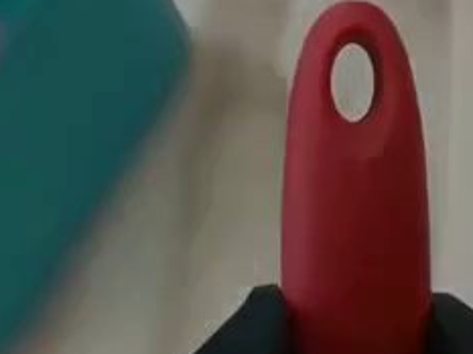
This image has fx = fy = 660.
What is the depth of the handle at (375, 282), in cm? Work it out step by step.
True span ≈ 2.1 cm
Edges: (283, 282), (429, 282)
Span in pixels = 429 - 283 = 146 px
Depth = focal length · true span / span in pixels = 660 · 2.1 / 146 = 9.5 cm
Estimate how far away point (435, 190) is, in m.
0.283
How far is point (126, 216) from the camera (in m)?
0.349
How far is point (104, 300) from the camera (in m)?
0.334
